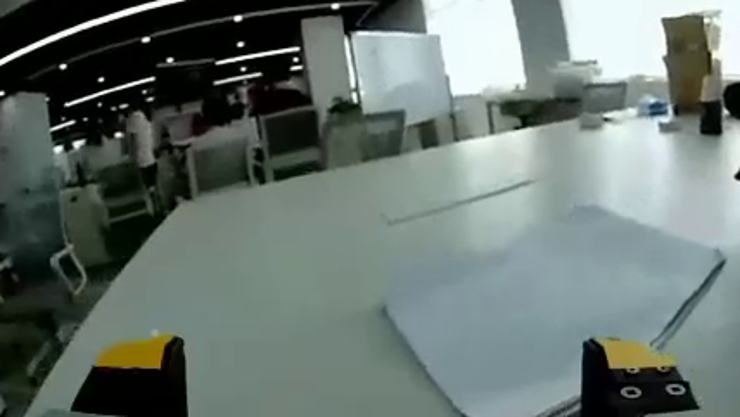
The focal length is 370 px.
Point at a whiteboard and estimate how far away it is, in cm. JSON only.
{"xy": [400, 64], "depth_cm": 224.4}
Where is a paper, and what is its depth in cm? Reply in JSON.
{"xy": [495, 327], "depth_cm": 25.7}
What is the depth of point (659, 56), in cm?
188.4
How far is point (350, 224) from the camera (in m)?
0.584
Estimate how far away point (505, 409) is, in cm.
16.7
